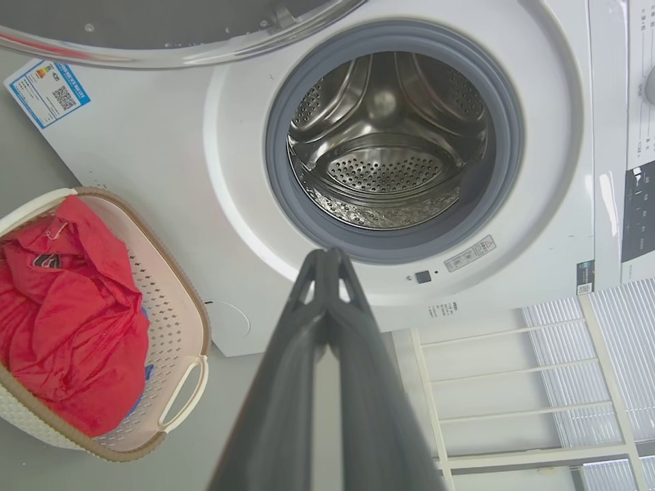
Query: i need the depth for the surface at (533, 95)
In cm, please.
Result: 37.6 cm
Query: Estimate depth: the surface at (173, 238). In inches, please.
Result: 22.1 in
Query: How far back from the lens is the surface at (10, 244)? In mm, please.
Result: 367 mm
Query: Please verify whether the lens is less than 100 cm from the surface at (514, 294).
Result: yes
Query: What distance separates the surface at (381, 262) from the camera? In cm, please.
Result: 55.1 cm
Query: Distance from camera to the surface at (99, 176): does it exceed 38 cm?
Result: yes
